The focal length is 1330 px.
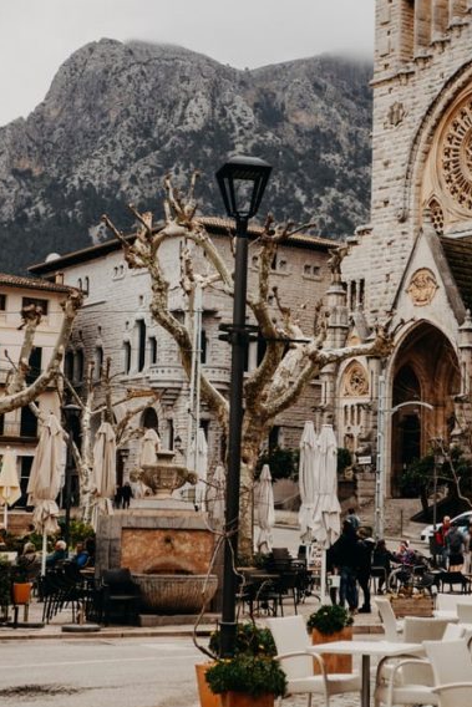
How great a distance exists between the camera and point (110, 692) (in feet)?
47.3

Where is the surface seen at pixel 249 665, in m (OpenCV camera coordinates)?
(0.10, 2.15, 9.37)

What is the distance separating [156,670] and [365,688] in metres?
6.19

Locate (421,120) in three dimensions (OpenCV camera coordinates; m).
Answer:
(7.65, -9.63, 54.25)

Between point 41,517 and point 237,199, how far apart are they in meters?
19.2

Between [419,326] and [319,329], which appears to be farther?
[419,326]

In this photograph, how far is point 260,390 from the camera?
1064 inches

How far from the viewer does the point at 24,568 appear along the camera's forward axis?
84.5 ft

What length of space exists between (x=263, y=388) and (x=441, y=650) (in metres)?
17.4

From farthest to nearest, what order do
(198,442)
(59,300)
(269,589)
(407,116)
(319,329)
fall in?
(59,300) → (407,116) → (198,442) → (319,329) → (269,589)

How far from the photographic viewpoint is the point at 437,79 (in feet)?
176

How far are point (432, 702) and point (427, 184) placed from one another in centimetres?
4520

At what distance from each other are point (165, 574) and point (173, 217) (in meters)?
9.19

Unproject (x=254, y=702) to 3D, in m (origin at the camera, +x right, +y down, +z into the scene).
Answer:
(0.13, 2.39, 9.31)

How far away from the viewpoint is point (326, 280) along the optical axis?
6676 cm

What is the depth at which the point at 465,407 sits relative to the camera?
46291 mm

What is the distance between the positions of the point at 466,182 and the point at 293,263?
15852 millimetres

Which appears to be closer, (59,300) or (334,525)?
(334,525)

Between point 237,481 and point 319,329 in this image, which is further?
point 319,329

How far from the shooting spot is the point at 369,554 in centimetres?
2303

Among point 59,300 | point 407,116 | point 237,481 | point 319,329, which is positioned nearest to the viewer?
point 237,481

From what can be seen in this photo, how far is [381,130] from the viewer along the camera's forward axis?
5627cm

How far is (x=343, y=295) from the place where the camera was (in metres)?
55.4
